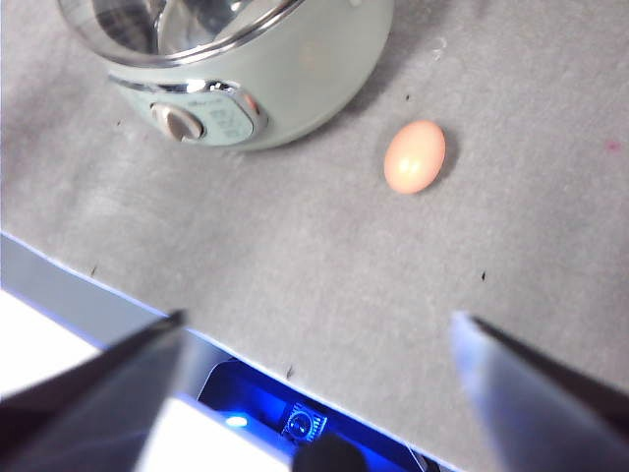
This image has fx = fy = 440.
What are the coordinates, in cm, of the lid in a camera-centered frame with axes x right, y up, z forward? -16.2, 18.4, 40.8
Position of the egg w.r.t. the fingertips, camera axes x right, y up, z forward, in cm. 7.1, 8.7, 19.9
